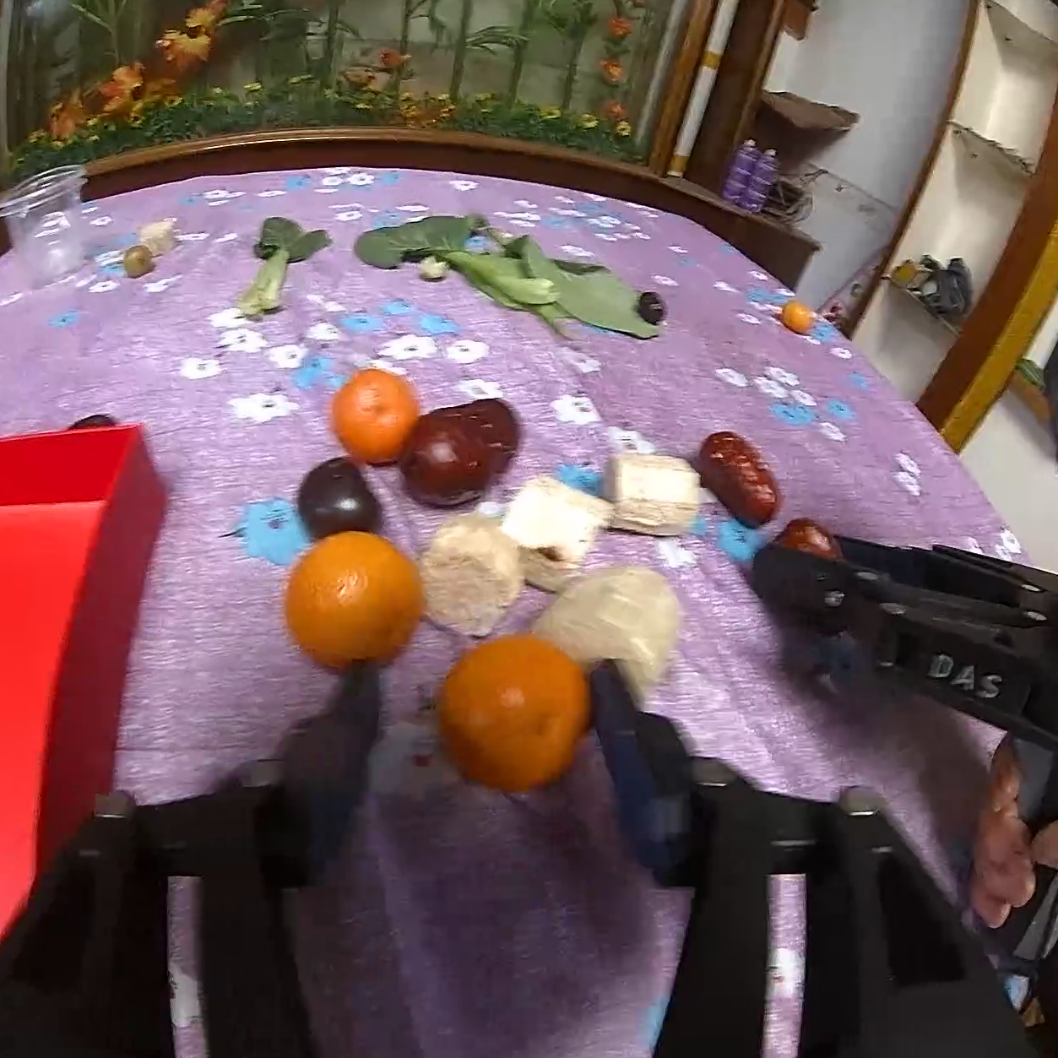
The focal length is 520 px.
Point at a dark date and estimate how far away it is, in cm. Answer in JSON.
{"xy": [457, 463], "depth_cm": 16.1}
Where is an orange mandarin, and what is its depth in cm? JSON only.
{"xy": [512, 712], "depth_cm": 10.3}
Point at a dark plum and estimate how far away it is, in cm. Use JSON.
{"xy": [336, 499], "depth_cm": 15.0}
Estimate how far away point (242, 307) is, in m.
0.239
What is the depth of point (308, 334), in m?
0.233
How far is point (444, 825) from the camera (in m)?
0.112
